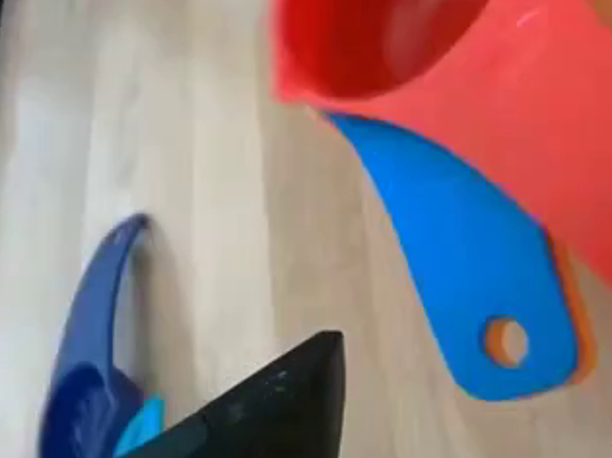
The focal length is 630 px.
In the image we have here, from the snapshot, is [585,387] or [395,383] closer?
[585,387]

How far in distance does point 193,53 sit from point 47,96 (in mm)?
165

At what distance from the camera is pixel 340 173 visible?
0.24 meters

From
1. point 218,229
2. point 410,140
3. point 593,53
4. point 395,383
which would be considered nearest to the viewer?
point 593,53

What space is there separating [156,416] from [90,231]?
0.16 metres

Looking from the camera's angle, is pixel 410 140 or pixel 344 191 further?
pixel 344 191

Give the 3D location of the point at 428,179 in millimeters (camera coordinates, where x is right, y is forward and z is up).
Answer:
(28, 141, 11)

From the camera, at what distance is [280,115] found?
11.01 inches

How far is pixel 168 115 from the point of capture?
13.68 inches

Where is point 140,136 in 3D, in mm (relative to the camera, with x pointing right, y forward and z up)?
(-85, 361, 49)

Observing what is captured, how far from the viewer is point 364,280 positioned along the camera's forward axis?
21.8 cm

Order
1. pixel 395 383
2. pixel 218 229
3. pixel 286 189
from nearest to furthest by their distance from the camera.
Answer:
pixel 395 383 < pixel 286 189 < pixel 218 229

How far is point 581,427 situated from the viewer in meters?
0.15

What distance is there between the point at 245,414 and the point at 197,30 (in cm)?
30.8

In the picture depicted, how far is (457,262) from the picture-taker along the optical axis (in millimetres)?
135

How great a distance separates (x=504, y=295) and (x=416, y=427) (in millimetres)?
74

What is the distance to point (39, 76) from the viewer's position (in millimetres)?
490

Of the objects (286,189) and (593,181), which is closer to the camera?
(593,181)

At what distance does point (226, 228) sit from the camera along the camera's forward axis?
0.28 m

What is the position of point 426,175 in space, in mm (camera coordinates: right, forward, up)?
(27, 141, 12)

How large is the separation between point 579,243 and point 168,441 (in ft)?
0.28

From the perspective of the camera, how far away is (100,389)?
0.29m
